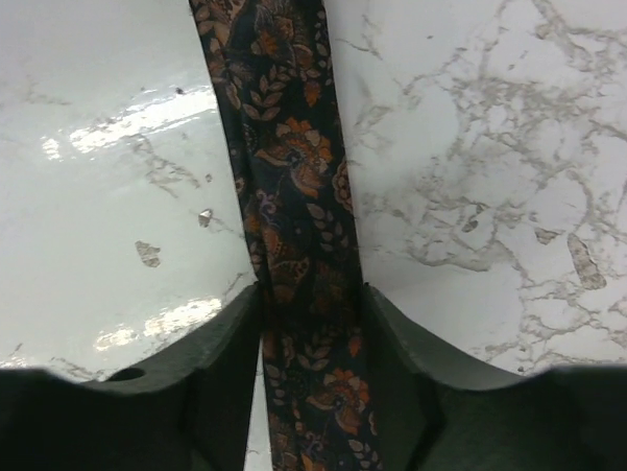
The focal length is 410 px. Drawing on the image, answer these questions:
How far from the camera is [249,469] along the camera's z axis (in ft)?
0.545

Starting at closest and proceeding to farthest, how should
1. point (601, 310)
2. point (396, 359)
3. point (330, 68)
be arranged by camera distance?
point (396, 359), point (330, 68), point (601, 310)

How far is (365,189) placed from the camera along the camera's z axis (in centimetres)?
14.9

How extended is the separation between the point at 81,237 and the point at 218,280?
0.051 m

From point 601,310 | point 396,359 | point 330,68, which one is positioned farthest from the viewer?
point 601,310

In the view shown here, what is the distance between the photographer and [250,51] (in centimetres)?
13.2

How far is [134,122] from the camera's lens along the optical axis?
0.461 ft

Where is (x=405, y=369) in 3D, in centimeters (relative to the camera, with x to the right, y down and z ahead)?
(1.7, 2.5, 7.5)

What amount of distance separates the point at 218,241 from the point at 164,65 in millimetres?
63

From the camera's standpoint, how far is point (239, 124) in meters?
0.138

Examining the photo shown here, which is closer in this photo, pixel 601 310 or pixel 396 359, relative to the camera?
pixel 396 359

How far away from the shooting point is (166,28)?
0.136 m

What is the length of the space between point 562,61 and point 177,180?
0.473 ft

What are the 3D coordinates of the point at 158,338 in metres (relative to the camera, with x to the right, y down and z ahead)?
(-0.059, 0.039, 0.154)

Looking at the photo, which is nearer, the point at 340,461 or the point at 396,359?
the point at 396,359

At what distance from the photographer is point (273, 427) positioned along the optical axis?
0.157m

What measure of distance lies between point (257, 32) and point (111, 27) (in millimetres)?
50

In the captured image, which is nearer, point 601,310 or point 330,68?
point 330,68

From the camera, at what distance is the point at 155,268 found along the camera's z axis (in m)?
0.150

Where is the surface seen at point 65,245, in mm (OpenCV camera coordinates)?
(-90, 4, 147)

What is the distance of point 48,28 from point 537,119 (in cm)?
17.2

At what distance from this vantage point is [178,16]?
13.6 cm

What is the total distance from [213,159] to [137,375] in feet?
0.291
